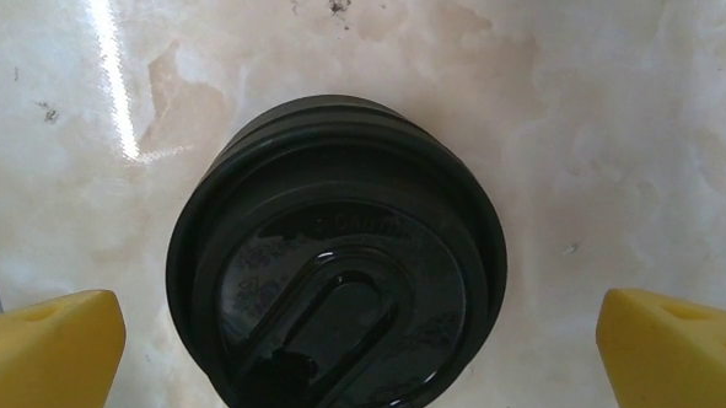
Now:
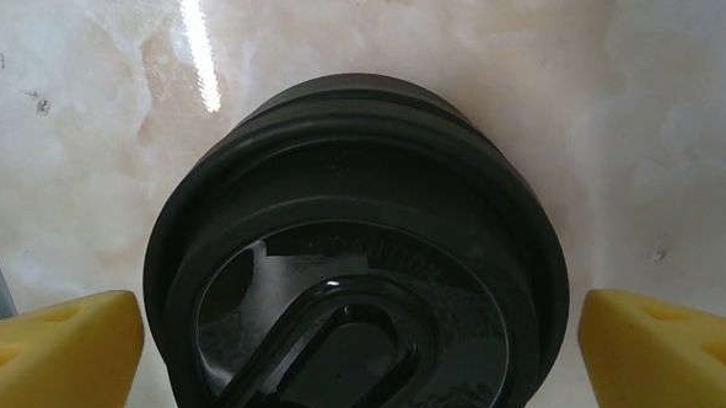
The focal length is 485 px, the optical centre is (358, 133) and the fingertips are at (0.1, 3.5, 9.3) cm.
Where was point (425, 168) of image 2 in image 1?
[404, 165]
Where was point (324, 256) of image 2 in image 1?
[329, 229]
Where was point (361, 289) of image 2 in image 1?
[356, 255]
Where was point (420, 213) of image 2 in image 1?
[404, 195]
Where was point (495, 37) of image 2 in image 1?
[447, 69]
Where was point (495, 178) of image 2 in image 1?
[455, 174]
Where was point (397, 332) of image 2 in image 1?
[381, 290]
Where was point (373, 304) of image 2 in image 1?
[362, 270]
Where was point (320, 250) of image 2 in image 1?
[326, 224]
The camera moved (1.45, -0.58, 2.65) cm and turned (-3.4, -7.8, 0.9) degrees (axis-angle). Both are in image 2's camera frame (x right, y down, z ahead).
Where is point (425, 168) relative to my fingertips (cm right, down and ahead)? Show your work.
Same point in image 1: (404, 165)
Lens distortion: small
With the camera's turn undone = (404, 165) rotated by (3.4, 7.8, -0.9) degrees = (472, 135)
Disparity in x = 472 − 425 = 47 px
Pixels from centre = 472 − 358 = 114 px
Depth = (focal length × move right − pixels from centre × move ahead) ÷ disparity = (485 × 1.45 − 114 × 2.65) ÷ 47 = (703.25 − 302.1) ÷ 47 = 401.15 ÷ 47 = 8.5 cm
Right of the camera = (x − centre x) × depth ÷ focal length = (425 − 358) × 8.5 ÷ 485 = 1.2 cm
Down from the camera = (y − centre y) × depth ÷ focal length = (168 − 133) × 8.5 ÷ 485 = 0.6 cm
From the fingertips = (right, down, depth) − fingertips = (1.2, 0.6, 8.5) − (0.1, 3.5, 9.3) = (1.1, -2.9, -0.8) cm
Would the fingertips close on that exact spot? no
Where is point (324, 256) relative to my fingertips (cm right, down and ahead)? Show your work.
Same point in image 1: (329, 229)
Lens distortion: small
With the camera's turn undone = (329, 229) rotated by (3.4, 7.8, -0.9) degrees = (396, 199)
Disparity in x = 396 − 324 = 72 px
Pixels from centre = 396 − 358 = 38 px
Depth = (focal length × move right − pixels from centre × move ahead) ÷ disparity = (485 × 1.45 − 38 × 2.65) ÷ 72 = (703.25 − 100.7) ÷ 72 = 602.55 ÷ 72 = 8.4 cm
Right of the camera = (x − centre x) × depth ÷ focal length = (324 − 358) × 8.4 ÷ 485 = -0.6 cm
Down from the camera = (y − centre y) × depth ÷ focal length = (256 − 133) × 8.4 ÷ 485 = 2.1 cm
From the fingertips = (right, down, depth) − fingertips = (-0.6, 2.1, 8.4) − (0.1, 3.5, 9.3) = (-0.7, -1.4, -0.9) cm
Would the fingertips close on that exact spot? maybe
